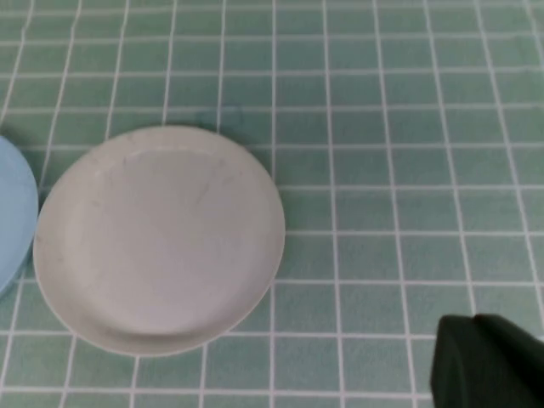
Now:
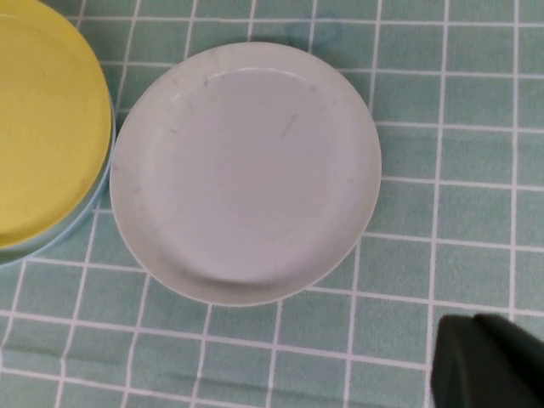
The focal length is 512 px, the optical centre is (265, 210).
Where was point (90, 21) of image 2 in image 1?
[14, 113]
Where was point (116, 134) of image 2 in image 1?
[39, 209]
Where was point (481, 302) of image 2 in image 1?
[381, 331]
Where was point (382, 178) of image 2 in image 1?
[288, 232]
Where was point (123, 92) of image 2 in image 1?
[46, 172]
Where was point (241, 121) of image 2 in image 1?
[161, 191]
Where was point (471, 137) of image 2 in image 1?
[357, 194]
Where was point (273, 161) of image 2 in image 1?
[191, 223]
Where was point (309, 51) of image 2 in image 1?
[217, 132]
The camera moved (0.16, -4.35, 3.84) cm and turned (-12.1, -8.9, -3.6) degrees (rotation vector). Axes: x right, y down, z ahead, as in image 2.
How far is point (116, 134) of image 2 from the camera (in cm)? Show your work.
Same point in image 1: (39, 209)
Lens distortion: small
With the camera's turn undone = (39, 209) rotated by (12.1, 8.9, 3.6) degrees = (128, 91)
Disparity in y = 91 − 134 = -43 px
Pixels from centre = 91 − 210 = -119 px
Depth = (focal length × move down − pixels from centre × move ahead) / disparity = (512 × (-4.35) − (-119) × 3.84) / (-43) = (-2227.2 − (-456.96)) / (-43) = -1770.24 / (-43) = 41.2 cm
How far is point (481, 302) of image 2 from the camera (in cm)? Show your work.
Same point in image 1: (381, 331)
Lens distortion: small
With the camera's turn undone = (381, 331) rotated by (12.1, 8.9, 3.6) degrees = (459, 233)
Disparity in y = 233 − 302 = -69 px
Pixels from centre = 233 − 210 = 23 px
Depth = (focal length × move down − pixels from centre × move ahead) / disparity = (512 × (-4.35) − 23 × 3.84) / (-69) = (-2227.2 − 88.32) / (-69) = -2315.52 / (-69) = 33.6 cm
